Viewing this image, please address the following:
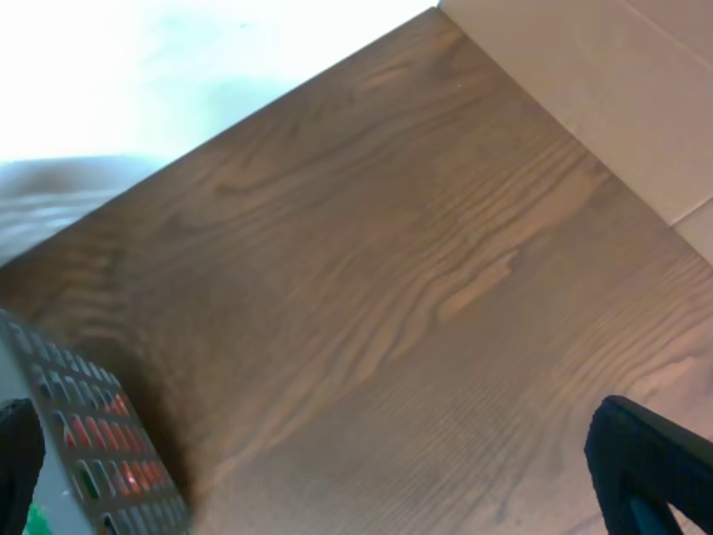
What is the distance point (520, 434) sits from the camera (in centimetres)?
48.9

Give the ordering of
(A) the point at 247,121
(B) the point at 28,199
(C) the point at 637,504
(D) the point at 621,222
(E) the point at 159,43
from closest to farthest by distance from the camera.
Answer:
1. (C) the point at 637,504
2. (E) the point at 159,43
3. (B) the point at 28,199
4. (D) the point at 621,222
5. (A) the point at 247,121

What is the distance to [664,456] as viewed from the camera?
0.079 m

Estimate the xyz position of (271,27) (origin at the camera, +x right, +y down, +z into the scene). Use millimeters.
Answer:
(-95, -265, 523)

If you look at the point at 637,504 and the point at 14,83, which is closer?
the point at 637,504

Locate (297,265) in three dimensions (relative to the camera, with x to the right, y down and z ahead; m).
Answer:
(-0.068, -0.003, 0.550)

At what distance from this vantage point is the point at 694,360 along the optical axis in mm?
512

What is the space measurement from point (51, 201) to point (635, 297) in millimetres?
652

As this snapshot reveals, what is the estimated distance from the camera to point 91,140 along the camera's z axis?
19.33 inches

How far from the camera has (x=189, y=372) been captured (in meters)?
0.511

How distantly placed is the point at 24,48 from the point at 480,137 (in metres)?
0.482

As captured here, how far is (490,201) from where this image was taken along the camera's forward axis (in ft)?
1.882

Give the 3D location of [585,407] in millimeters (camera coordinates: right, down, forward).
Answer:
(229, 140, 497)

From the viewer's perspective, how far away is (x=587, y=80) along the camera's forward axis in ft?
1.871

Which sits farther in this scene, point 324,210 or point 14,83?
point 324,210

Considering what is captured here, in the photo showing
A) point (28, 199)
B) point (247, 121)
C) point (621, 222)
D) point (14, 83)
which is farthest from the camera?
point (247, 121)

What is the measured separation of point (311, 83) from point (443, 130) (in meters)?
0.185

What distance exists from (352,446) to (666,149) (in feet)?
1.505

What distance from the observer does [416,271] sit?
546mm

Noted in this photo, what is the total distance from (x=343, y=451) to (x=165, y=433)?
0.187 meters

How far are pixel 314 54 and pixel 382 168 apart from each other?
0.172m

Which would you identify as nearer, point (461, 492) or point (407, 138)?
point (461, 492)

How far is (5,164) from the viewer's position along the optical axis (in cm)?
44.6
